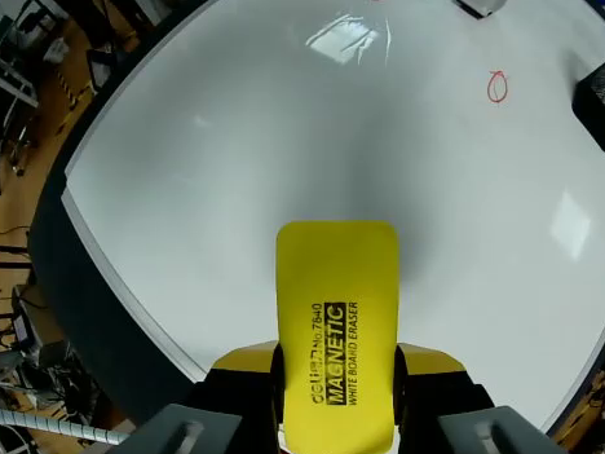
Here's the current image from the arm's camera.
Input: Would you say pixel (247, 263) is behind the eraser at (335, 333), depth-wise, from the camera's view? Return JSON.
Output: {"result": true}
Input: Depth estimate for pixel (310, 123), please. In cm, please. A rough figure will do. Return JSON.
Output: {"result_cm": 19}
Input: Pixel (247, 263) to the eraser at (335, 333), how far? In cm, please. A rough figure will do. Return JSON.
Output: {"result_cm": 11}
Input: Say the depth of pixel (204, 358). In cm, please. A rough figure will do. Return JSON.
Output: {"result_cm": 18}
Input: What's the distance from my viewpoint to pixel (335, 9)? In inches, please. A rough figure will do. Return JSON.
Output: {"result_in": 8}
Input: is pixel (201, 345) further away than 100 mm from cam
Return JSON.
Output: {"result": true}
